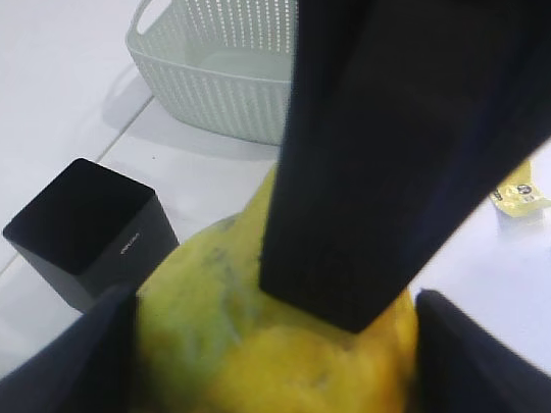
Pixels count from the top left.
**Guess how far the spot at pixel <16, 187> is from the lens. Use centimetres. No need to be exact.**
Looks like 49cm.

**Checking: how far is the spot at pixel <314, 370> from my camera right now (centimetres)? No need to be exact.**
It's 8cm away.

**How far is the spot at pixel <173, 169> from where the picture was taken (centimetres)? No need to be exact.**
The camera is 48cm from the spot at pixel <173, 169>.

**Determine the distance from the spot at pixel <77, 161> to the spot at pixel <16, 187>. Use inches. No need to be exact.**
roughly 7in

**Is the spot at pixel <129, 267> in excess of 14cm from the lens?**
Yes

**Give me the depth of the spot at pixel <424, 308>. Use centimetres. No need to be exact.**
I'd estimate 11cm.

